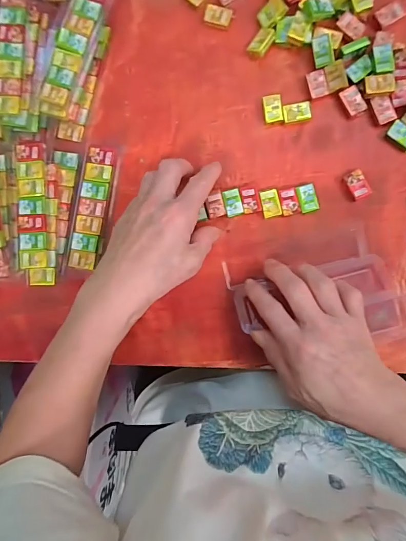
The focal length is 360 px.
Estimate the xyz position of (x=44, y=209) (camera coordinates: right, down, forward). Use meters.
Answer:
(-0.153, -0.059, 0.352)

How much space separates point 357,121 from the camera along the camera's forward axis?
1.131 ft

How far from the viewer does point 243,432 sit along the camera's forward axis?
29.1cm

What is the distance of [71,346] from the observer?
278mm

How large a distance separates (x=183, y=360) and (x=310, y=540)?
0.610 ft

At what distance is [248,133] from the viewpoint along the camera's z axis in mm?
356

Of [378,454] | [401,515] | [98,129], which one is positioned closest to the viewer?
[401,515]

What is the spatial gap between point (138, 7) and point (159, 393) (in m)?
0.43

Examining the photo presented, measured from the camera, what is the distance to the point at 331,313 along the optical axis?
29.8 centimetres

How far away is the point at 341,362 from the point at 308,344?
0.096 feet

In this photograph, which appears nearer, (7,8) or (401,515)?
(401,515)

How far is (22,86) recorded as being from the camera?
1.139 ft

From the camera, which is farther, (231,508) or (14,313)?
(14,313)

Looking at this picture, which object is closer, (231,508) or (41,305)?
(231,508)

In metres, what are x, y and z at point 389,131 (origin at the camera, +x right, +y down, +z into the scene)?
(0.173, -0.129, 0.338)

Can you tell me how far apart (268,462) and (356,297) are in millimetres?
148

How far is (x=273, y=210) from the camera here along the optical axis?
0.35 meters

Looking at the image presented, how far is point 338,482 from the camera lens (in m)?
0.26

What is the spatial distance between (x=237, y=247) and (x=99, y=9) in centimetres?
25.7

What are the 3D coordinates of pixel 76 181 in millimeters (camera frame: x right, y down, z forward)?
(-127, -89, 367)

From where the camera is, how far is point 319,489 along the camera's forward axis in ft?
0.84

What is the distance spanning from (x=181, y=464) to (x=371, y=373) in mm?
163

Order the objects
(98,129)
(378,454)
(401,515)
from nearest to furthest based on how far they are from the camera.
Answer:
(401,515)
(378,454)
(98,129)
